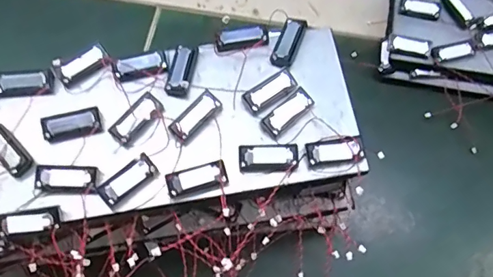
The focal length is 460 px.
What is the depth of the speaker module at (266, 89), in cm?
22.3
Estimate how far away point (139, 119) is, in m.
0.213
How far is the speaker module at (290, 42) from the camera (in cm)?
23.3
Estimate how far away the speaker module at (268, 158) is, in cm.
21.1
